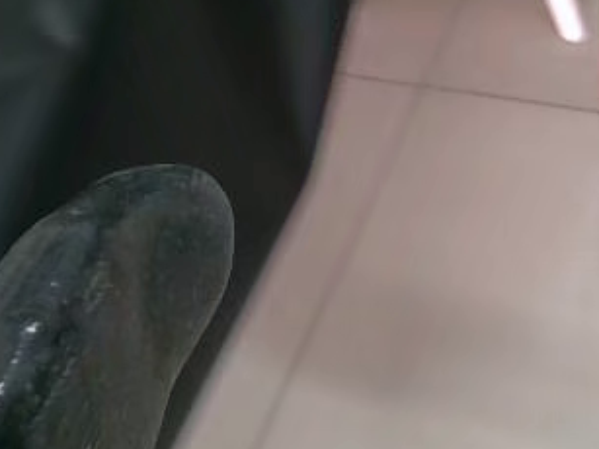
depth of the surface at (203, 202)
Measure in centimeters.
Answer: 9.7 centimeters
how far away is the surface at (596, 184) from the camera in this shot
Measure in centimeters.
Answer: 82.4 centimeters
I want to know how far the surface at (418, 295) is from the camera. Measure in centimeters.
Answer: 86.2 centimeters
